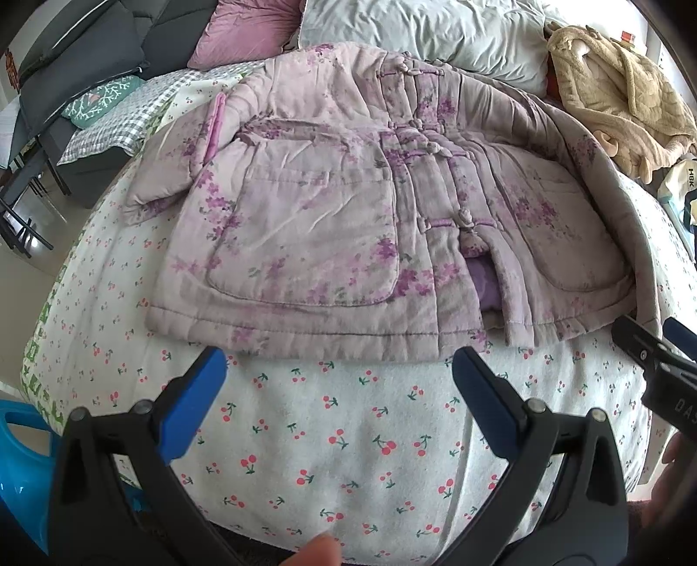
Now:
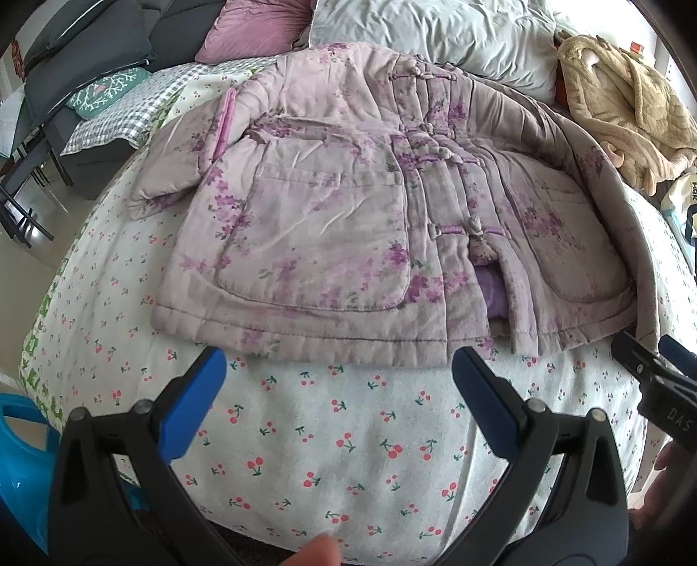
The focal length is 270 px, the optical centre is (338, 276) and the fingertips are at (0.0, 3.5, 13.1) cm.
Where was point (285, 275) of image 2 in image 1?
[274, 273]
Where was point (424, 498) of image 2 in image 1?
[420, 495]
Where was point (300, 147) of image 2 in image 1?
[289, 148]
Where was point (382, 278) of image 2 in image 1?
[370, 273]
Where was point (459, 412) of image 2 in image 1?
[454, 407]
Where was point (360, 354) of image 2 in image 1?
[349, 349]
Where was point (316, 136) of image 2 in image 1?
[305, 136]
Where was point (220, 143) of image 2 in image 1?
[210, 147]
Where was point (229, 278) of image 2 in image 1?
[220, 277]
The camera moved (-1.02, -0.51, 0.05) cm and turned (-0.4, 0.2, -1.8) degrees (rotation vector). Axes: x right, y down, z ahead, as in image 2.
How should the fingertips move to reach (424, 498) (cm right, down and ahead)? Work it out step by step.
In image 1: (420, 495)
Lens distortion: too large to triangulate
Depth by eye ~ 14.3 cm
Right of the camera ~ 6.5 cm
Down from the camera ~ 16.7 cm
Offset = (right, down, depth) - fingertips = (6.5, 16.7, 14.3) - (0.0, 3.5, 13.1) = (6.5, 13.2, 1.2) cm
Is that point where the fingertips would close? no
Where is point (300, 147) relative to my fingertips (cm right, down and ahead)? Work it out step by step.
In image 1: (289, 148)
Lens distortion: small
Corrected for the turn = (289, 148) rotated by (0.4, -0.2, 1.8) degrees = (292, 144)
Shift in x = 292 - 300 = -8 px, too small to triangulate
Depth by eye ~ 28.1 cm
Right of the camera ~ -4.3 cm
Down from the camera ~ -14.7 cm
Offset = (right, down, depth) - fingertips = (-4.3, -14.7, 28.1) - (0.0, 3.5, 13.1) = (-4.3, -18.2, 15.0) cm
Is that point where the fingertips would close? no
